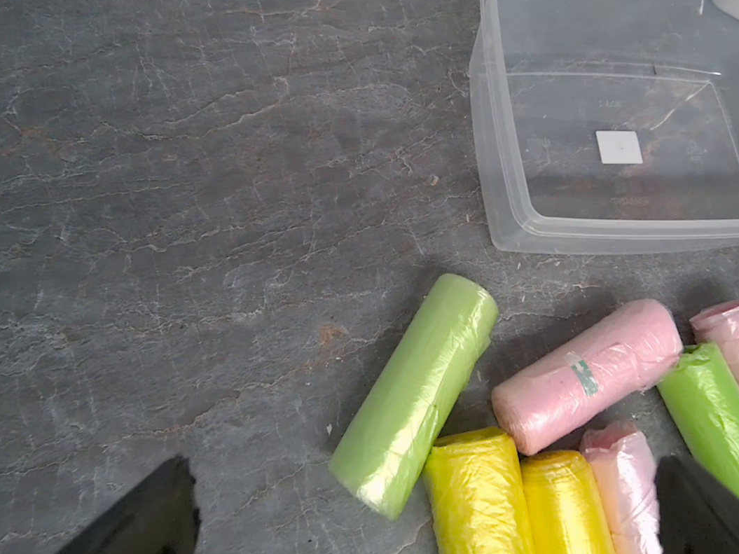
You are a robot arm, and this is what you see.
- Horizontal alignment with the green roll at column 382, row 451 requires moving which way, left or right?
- Left.
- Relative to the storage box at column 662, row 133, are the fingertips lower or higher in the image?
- Lower.
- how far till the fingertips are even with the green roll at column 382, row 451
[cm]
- 12.9 cm.
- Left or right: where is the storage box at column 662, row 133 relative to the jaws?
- Right.
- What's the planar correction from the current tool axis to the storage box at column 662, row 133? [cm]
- Right 22.8 cm, down 4.0 cm.
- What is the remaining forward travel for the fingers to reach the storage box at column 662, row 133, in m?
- 0.366 m.
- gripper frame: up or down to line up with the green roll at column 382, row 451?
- Down.
